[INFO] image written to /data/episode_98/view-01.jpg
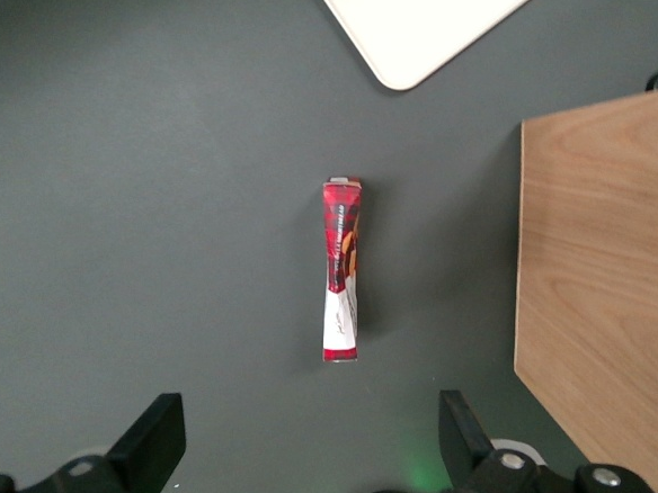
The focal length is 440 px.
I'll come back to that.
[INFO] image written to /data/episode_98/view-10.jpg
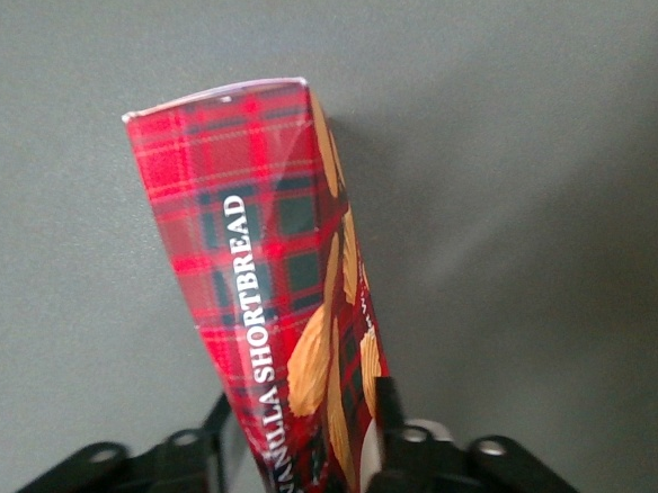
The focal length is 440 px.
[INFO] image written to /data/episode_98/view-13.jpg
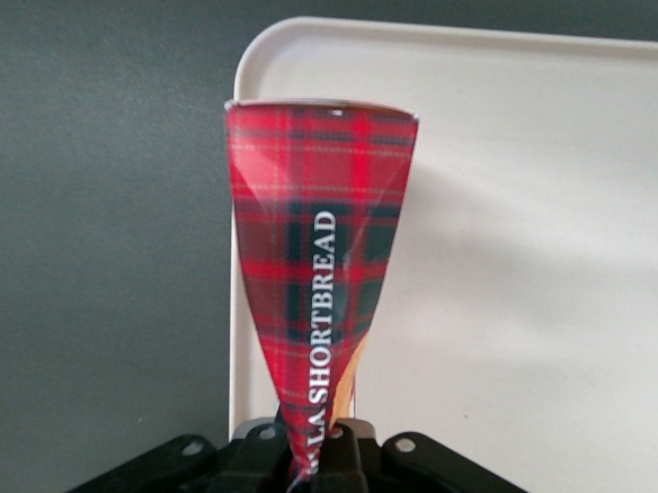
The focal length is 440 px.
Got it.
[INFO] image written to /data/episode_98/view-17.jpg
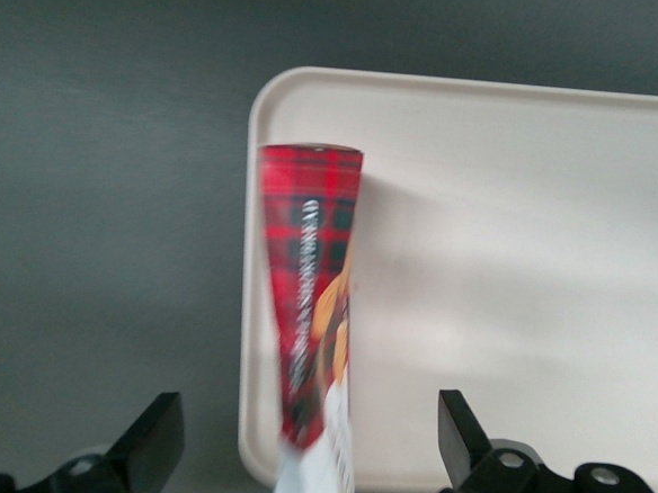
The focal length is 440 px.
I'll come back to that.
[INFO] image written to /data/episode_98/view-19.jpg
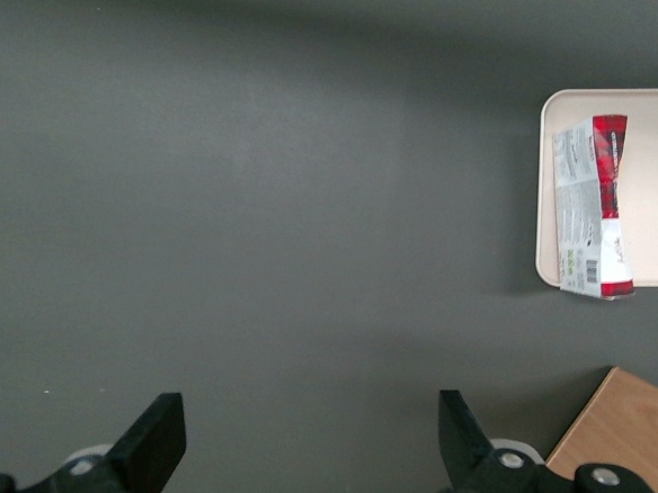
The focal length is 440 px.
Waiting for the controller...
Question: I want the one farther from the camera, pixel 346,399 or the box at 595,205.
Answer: Pixel 346,399.

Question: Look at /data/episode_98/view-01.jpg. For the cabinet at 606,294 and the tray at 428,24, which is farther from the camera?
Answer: The tray.

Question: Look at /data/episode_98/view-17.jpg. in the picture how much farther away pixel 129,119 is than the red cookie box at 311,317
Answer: 98 millimetres.

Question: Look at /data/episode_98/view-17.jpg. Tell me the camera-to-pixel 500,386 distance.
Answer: 287 millimetres.

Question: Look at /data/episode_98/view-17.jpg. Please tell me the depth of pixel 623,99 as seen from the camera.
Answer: 266 millimetres.

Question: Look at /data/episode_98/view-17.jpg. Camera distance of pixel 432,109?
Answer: 266 millimetres.

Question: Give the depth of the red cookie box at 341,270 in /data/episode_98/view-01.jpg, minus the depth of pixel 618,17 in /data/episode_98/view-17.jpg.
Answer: 230 millimetres.

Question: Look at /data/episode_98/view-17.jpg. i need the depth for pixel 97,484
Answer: 97 millimetres.

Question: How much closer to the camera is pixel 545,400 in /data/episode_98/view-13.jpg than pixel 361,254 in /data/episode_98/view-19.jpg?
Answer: 365 millimetres.

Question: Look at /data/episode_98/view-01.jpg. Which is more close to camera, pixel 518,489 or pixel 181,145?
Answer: Pixel 518,489.

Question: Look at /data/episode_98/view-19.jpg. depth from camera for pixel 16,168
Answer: 627 millimetres.

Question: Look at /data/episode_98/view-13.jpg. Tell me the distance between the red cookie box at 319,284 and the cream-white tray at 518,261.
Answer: 181 millimetres.

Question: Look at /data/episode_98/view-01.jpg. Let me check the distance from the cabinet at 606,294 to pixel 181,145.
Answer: 507 millimetres.

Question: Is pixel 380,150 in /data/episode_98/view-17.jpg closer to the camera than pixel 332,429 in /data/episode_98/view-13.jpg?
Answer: No.

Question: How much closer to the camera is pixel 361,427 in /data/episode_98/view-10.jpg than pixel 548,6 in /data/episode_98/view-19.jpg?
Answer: 439 millimetres.

